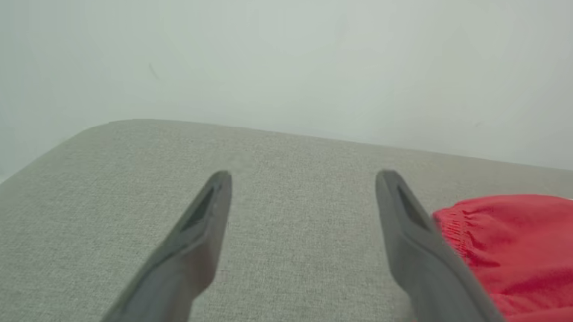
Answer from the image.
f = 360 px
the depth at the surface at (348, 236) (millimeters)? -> 298 mm.
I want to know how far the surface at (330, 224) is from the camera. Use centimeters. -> 31.1 cm.
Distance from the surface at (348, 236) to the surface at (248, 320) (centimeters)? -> 11.2 cm.
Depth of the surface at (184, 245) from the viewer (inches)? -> 3.1 in.
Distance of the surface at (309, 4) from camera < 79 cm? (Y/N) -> Y.
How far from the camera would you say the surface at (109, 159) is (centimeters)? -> 40.3 cm.
